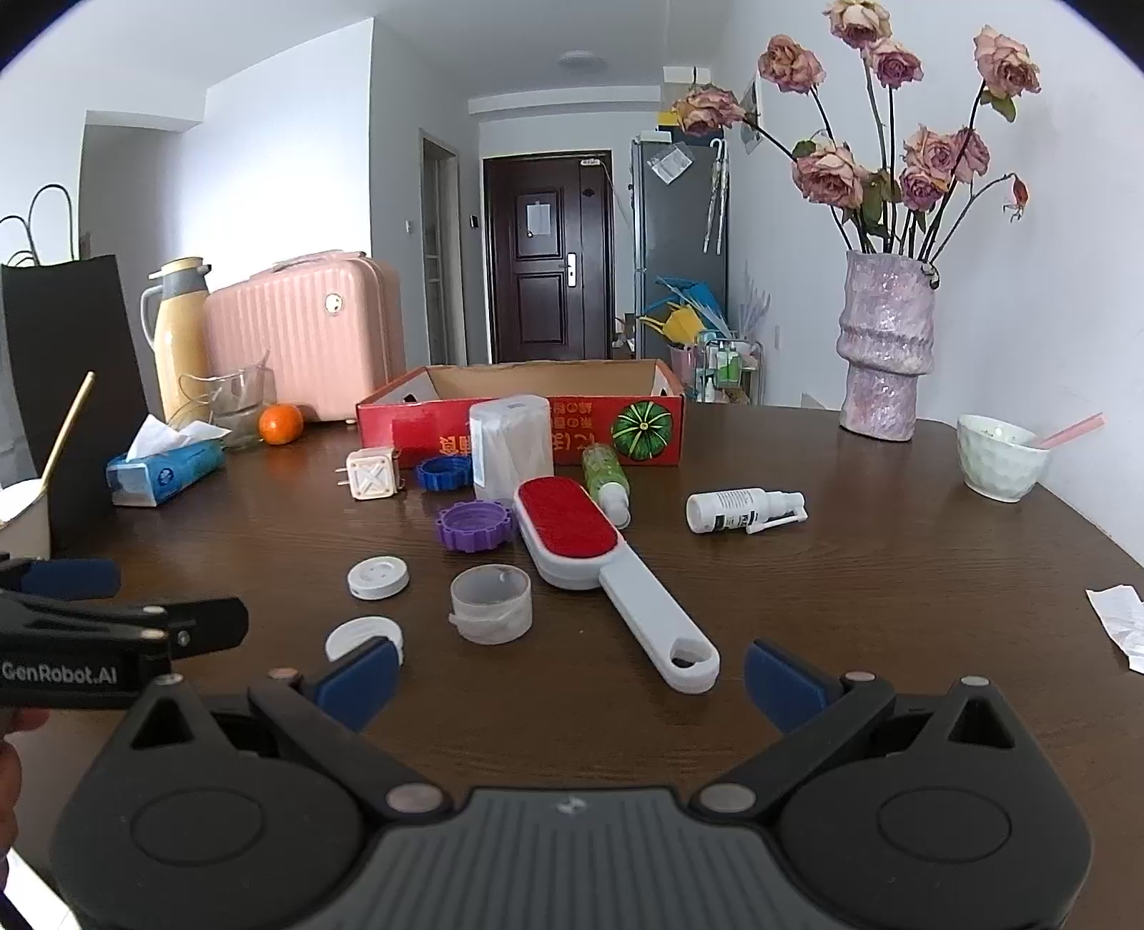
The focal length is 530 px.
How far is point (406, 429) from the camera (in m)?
0.497
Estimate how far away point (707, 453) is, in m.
0.541
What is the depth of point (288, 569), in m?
0.346
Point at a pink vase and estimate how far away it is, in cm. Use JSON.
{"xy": [887, 317], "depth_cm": 52.3}
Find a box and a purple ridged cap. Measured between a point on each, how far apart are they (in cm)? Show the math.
Box: pixel (419, 415), depth ≈ 49.0 cm
Purple ridged cap: pixel (470, 524), depth ≈ 37.0 cm
Offset across the image ≈ 12.8 cm
Depth offset = 49.0 − 37.0 = 12.0 cm
Total distance = √(offset across the image² + depth offset²) = √(12.8² + 12.0²) = 17.5 cm
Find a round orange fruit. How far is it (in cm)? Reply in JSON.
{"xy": [279, 424], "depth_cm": 61.0}
